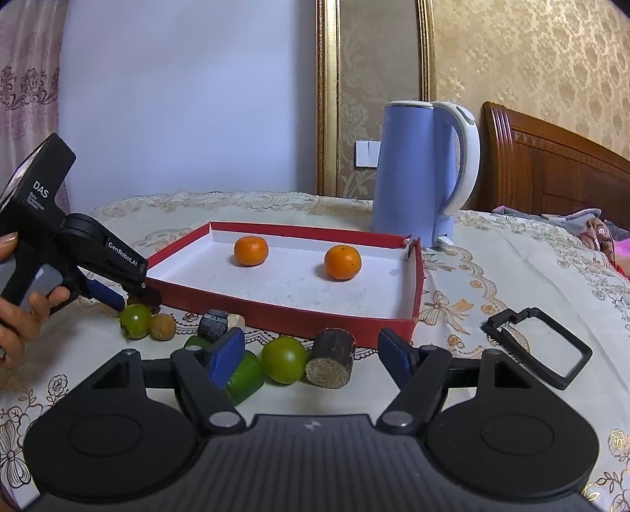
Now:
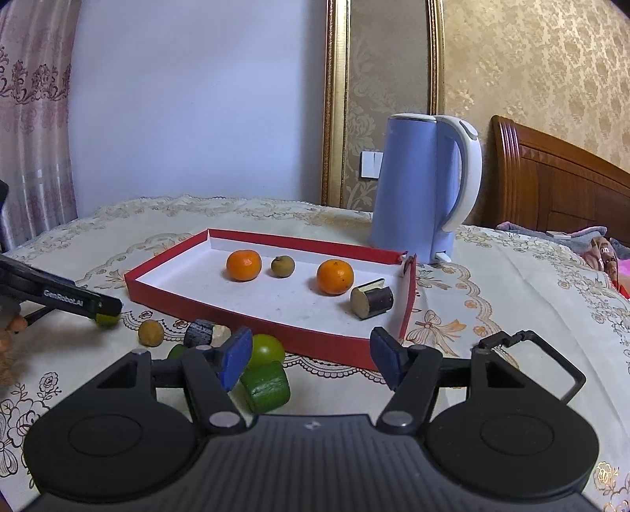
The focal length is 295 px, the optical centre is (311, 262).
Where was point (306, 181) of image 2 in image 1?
[302, 173]
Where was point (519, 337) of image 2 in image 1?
[525, 314]
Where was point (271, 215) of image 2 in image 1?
[270, 207]
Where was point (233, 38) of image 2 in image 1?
[222, 33]
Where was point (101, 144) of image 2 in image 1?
[93, 146]
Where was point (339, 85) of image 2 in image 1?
[331, 76]
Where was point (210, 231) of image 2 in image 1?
[211, 224]
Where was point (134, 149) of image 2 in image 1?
[127, 148]
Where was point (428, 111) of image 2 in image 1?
[421, 99]
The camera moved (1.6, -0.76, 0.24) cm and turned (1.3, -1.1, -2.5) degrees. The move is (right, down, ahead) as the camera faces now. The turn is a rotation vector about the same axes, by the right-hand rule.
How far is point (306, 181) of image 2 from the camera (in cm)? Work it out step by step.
In image 1: (302, 173)
Lens distortion: small
Without the rotation = (302, 173) rotated by (-1.3, 1.1, 2.5) degrees = (311, 180)
Parallax in x = 311 − 306 = 5 px, too small to triangulate
Estimated depth ≈ 107.6 cm
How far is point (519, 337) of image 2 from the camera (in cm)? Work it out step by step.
In image 1: (525, 314)
Lens distortion: too large to triangulate
Estimated depth ≈ 25.8 cm
